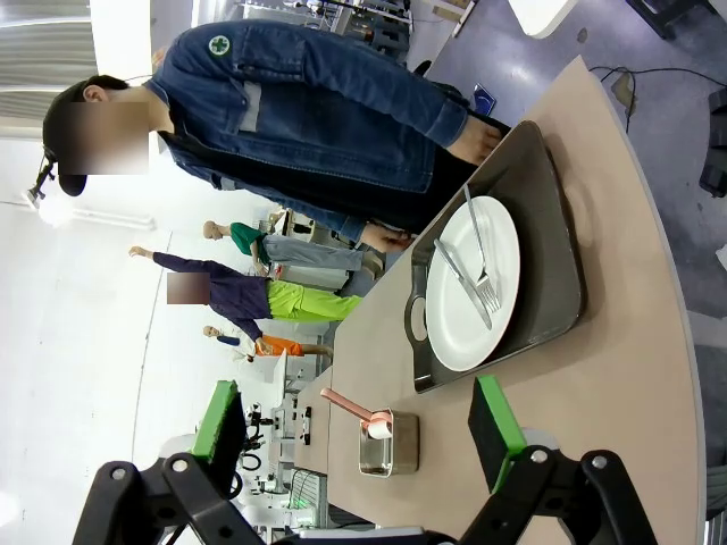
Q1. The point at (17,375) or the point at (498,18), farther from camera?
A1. That would be the point at (17,375).

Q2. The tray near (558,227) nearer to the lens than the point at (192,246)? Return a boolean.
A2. true

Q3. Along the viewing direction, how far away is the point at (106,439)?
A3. 379 centimetres or so.

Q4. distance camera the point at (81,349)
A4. It's roughly 404 centimetres from the lens.

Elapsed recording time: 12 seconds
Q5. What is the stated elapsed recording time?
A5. The stated elapsed recording time is 12 seconds.

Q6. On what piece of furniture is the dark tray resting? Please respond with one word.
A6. Table

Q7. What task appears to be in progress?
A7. Apparently handling tableware on a tray.

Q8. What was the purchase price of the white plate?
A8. Cannot be determined.

